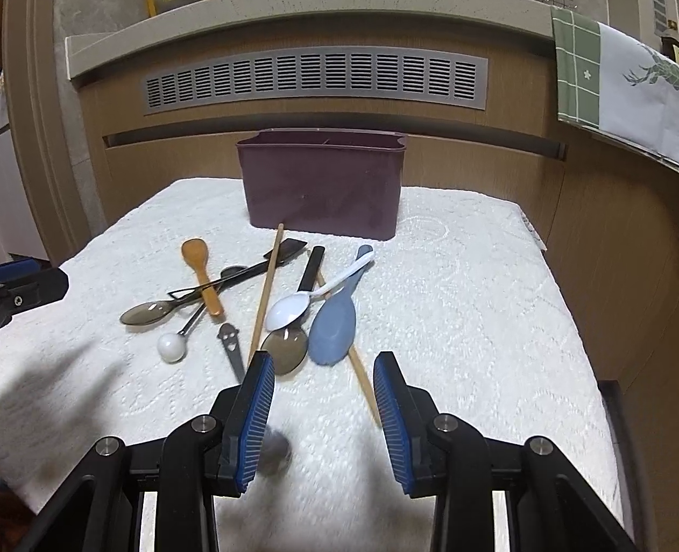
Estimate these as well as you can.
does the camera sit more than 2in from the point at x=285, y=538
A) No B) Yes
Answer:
B
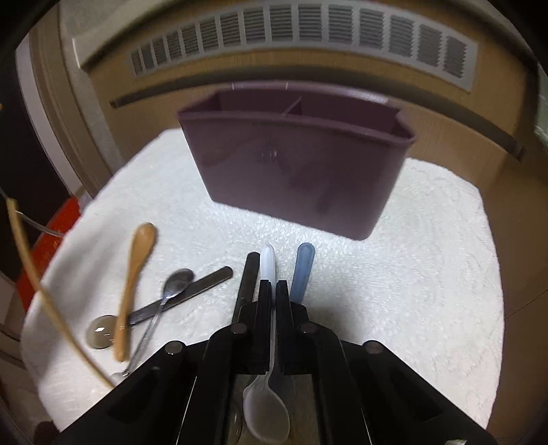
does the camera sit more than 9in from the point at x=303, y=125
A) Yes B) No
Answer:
B
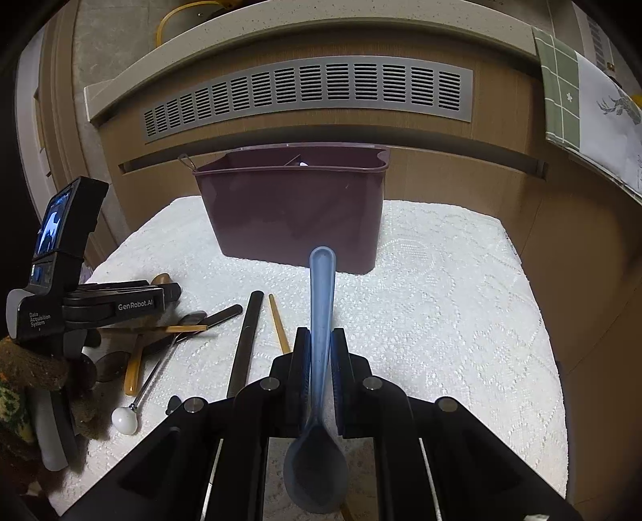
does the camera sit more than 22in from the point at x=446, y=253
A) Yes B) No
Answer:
B
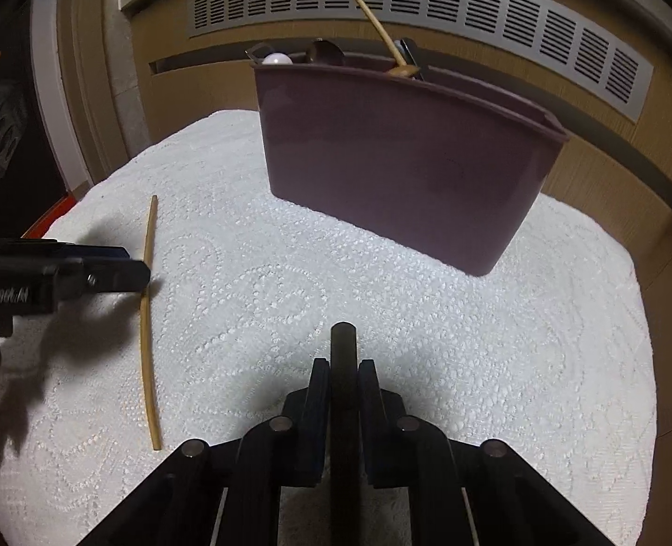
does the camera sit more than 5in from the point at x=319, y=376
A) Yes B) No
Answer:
B
